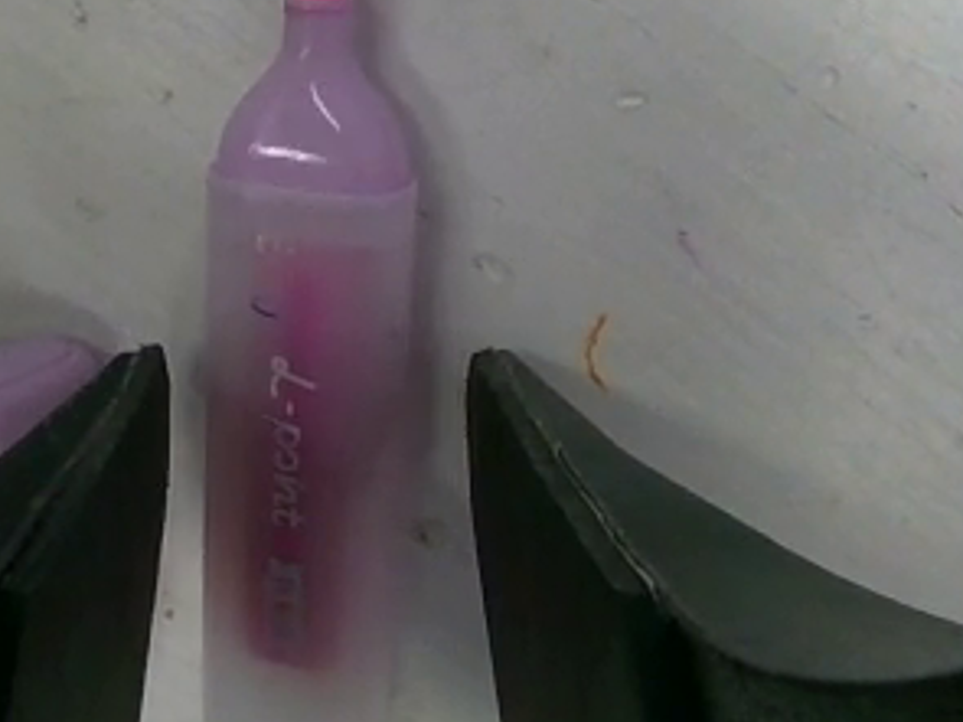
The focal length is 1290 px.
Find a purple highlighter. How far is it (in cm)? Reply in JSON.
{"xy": [311, 187], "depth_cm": 13.8}
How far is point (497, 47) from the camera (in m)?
0.14
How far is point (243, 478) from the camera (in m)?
0.15
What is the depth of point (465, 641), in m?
0.16
